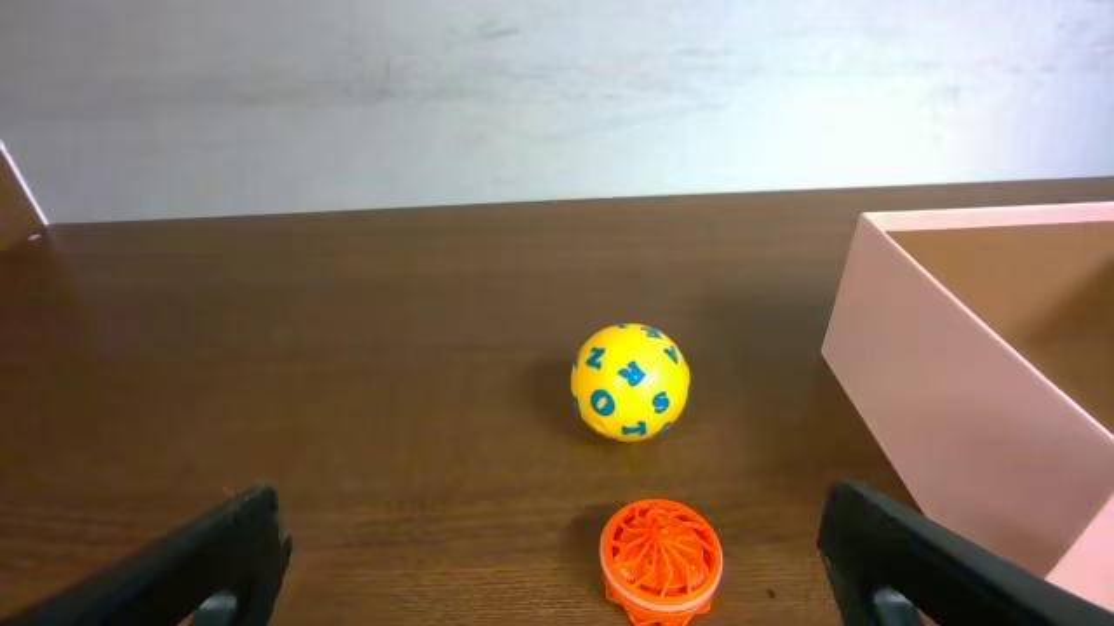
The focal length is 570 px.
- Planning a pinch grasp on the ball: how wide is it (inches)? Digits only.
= 2.4
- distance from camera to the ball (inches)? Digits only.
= 11.4
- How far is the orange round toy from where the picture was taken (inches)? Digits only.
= 9.7
